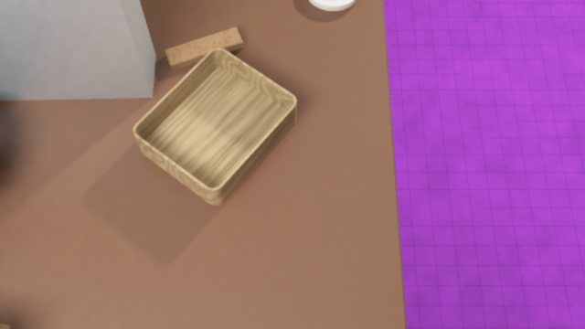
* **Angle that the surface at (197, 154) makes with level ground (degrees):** 0
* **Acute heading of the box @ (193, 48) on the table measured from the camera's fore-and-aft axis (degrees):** 69
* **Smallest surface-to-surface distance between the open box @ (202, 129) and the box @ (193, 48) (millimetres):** 11
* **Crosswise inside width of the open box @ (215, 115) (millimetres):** 83
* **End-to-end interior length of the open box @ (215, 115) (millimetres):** 100
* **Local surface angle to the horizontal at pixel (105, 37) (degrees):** 90
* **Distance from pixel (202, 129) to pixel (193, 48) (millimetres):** 76
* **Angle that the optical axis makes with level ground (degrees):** 63
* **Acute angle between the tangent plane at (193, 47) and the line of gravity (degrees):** 90
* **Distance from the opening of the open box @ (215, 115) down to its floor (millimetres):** 25
